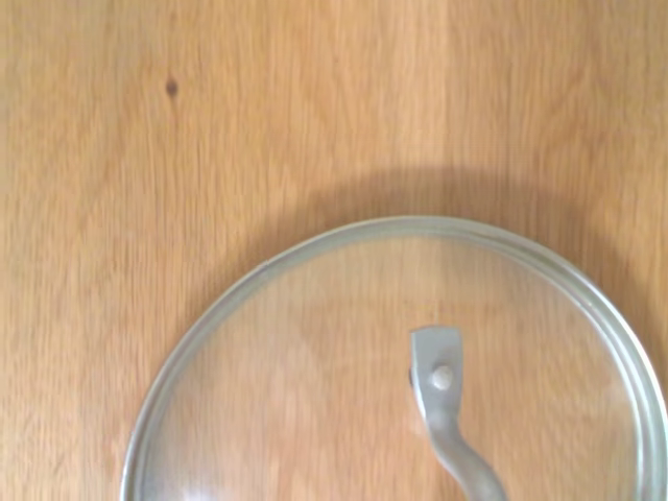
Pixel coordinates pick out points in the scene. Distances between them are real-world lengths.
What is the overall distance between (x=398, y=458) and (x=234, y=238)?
0.09m

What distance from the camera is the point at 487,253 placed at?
21.4 centimetres

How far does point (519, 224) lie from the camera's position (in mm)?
216

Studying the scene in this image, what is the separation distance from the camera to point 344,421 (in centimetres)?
21.0

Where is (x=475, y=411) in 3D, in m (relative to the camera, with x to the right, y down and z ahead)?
(0.046, 0.055, 0.218)

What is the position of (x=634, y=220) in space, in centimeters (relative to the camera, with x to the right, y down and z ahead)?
(10.4, -1.2, 22.5)

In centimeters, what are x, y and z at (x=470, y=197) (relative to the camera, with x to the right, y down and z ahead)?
(4.3, -1.9, 21.2)

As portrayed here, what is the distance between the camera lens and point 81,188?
19.0cm

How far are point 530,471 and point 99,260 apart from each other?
0.16m

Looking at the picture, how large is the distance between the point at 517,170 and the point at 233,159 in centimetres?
9.6

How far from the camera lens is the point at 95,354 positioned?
0.637ft

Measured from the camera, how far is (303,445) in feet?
0.68

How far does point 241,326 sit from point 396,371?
5.4 cm

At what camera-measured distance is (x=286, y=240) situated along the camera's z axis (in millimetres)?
202

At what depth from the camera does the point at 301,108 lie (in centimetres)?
20.0

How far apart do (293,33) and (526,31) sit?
78mm

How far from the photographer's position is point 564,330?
221 mm

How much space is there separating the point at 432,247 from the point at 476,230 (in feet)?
0.05
